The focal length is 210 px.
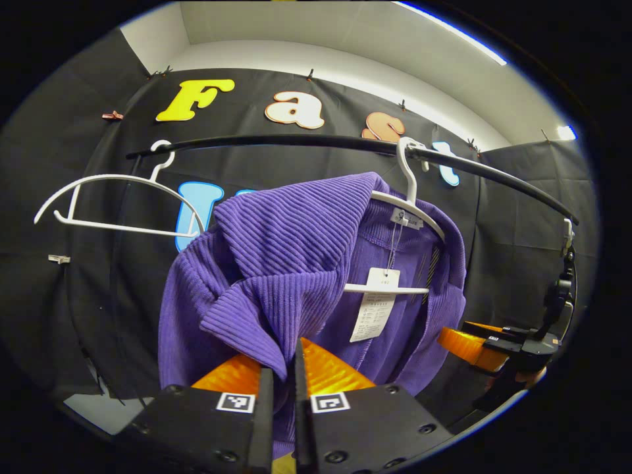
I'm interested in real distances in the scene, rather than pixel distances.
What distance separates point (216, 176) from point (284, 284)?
2.000 feet

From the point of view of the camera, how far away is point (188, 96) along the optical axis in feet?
1.882

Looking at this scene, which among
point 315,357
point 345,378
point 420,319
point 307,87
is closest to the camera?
point 345,378

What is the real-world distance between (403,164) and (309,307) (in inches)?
6.80

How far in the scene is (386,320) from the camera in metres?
0.196

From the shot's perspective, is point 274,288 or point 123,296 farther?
point 123,296

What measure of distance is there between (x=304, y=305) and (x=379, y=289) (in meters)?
0.098

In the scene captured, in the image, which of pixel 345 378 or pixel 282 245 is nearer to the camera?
pixel 345 378

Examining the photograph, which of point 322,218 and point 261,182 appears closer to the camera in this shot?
point 322,218

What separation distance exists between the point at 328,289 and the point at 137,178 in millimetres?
315

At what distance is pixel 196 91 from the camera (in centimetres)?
58.4

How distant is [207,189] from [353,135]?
0.575 meters

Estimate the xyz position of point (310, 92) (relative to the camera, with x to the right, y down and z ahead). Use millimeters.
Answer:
(7, -699, 701)

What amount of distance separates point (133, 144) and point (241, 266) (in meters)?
0.882

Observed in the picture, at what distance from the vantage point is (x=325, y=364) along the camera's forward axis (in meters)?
0.088

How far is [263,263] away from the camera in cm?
10.3

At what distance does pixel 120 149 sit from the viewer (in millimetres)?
489

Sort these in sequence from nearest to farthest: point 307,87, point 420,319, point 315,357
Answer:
point 315,357 → point 420,319 → point 307,87

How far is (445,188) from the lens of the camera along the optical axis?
0.785 metres

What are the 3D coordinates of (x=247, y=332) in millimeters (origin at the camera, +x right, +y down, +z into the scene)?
(-30, 51, 85)

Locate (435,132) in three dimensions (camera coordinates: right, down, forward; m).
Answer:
(0.654, -0.607, 0.846)

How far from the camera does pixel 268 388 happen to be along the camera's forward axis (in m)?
0.063

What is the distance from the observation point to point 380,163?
72.3 cm
